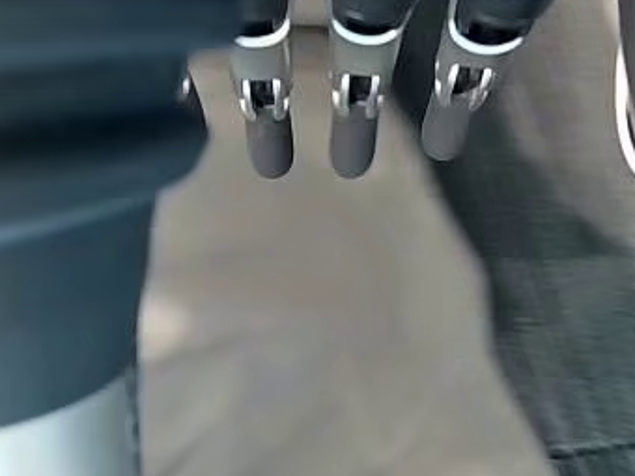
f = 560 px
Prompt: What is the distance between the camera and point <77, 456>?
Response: About 0.065 m.

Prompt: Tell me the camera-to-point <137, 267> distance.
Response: About 0.066 m.

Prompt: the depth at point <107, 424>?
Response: About 0.068 m.

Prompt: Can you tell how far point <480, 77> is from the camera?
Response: About 0.138 m.

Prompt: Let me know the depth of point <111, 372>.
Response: About 0.067 m.

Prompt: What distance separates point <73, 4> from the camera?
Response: About 0.048 m.

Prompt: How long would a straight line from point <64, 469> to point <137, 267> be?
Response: About 0.026 m.

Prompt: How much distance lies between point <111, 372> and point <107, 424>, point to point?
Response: About 0.007 m.

